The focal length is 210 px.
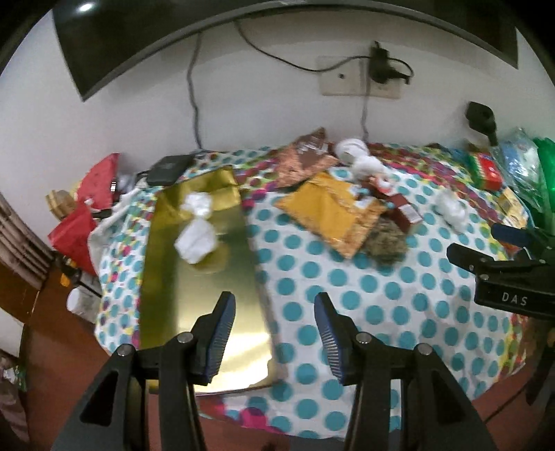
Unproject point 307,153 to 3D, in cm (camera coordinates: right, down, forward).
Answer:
(5.8, -15.0, 34.9)

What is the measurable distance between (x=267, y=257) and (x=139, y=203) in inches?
14.08

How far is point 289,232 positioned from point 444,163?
1.322ft

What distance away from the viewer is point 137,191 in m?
0.446

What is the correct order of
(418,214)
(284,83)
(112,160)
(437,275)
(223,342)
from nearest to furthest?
(223,342) → (437,275) → (418,214) → (284,83) → (112,160)

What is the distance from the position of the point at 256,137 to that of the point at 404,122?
1.165 feet

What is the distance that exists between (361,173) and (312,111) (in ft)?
0.620

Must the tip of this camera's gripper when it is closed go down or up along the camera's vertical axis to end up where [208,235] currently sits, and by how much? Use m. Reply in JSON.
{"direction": "up", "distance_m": 0.040}

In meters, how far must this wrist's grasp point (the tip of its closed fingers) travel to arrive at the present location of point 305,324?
0.125

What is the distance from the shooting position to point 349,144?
34.8 centimetres

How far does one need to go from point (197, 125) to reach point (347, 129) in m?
0.354

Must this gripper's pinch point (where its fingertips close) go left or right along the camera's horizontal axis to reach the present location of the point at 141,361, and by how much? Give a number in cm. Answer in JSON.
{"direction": "left", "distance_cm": 5.3}

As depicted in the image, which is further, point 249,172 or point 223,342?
point 249,172

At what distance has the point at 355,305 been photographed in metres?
0.233

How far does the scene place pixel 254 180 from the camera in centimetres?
40.4

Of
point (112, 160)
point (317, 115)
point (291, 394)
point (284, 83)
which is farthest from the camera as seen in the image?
point (112, 160)

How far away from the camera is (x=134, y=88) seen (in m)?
0.336

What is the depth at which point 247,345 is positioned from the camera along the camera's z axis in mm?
224

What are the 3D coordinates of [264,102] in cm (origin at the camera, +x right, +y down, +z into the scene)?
(-2.1, -29.3, 38.8)

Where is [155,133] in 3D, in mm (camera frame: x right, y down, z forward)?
(-315, -282, 453)

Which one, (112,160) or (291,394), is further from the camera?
(112,160)

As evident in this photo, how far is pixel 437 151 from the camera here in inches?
14.88

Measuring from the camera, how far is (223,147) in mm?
492

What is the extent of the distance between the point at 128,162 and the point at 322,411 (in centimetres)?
75.7

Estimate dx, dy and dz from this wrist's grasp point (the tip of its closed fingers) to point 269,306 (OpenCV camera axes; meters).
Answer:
(-0.005, 0.048, 0.122)

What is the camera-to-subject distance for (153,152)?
19.81 inches

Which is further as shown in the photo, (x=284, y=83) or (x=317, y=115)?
(x=317, y=115)
